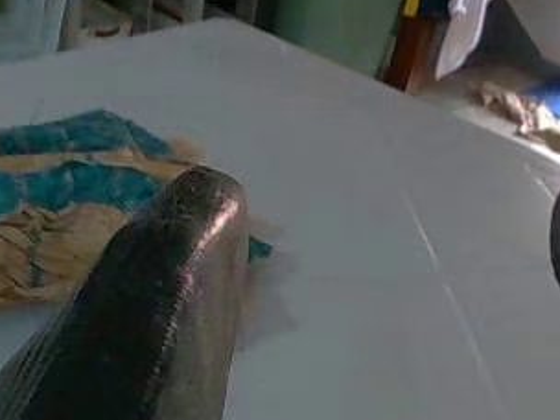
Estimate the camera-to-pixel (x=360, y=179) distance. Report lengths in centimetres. 45.5 centimeters
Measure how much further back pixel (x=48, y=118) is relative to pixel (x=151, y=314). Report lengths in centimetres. 36.7 centimeters
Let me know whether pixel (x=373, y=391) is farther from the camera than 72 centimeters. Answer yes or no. no
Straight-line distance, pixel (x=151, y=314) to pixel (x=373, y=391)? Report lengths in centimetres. 25.1 centimeters
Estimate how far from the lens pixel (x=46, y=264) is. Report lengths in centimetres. 29.1 centimeters
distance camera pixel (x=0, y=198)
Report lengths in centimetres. 30.4 centimeters
